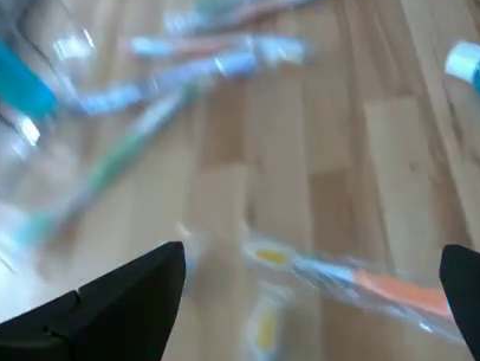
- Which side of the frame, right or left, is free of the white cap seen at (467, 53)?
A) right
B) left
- B
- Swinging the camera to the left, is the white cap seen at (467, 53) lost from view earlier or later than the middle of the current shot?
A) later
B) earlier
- B
